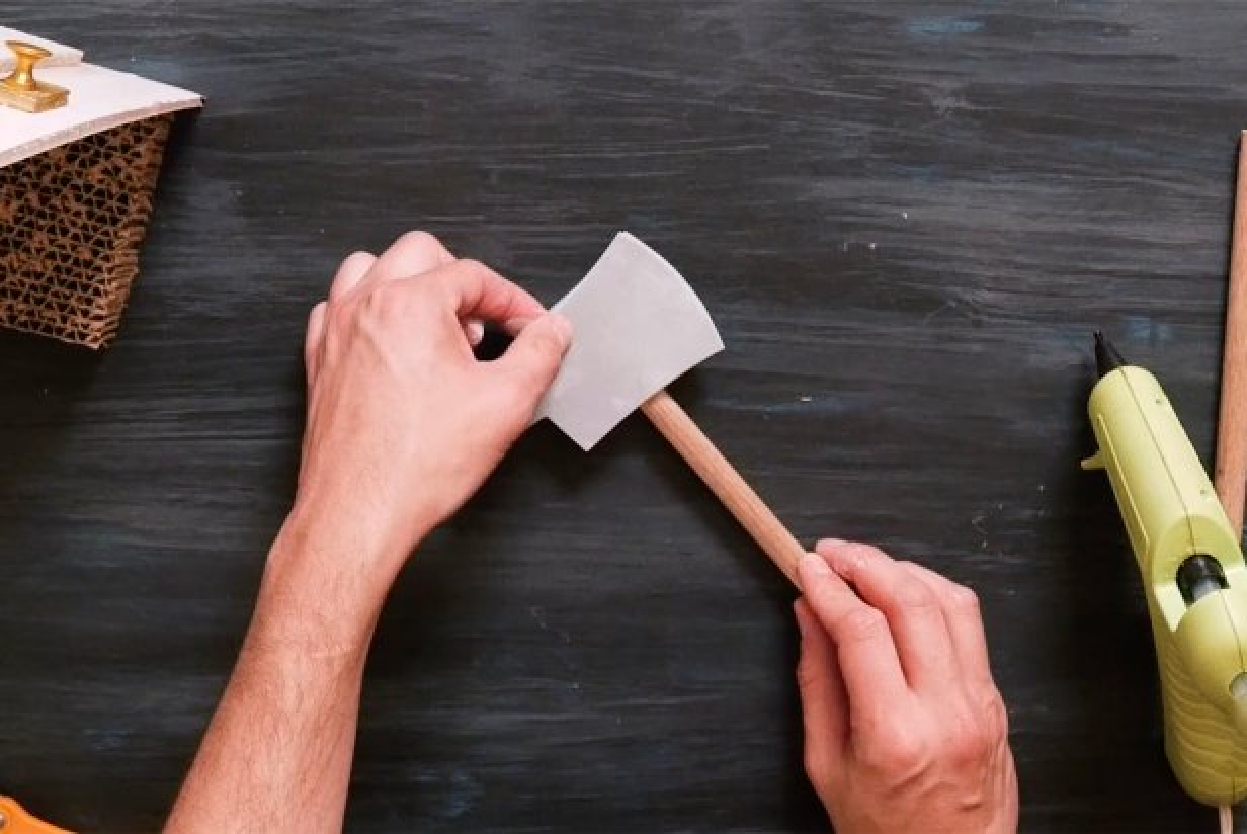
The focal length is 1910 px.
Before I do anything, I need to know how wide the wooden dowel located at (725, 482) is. The wooden dowel located at (725, 482): about 1.2 cm.
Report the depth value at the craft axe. Close to 73.1 cm.
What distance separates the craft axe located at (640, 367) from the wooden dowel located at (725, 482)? Around 5.6 cm.
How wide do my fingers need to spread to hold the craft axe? About 7.1 cm.
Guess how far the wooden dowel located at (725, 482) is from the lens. That's 73.6 cm.
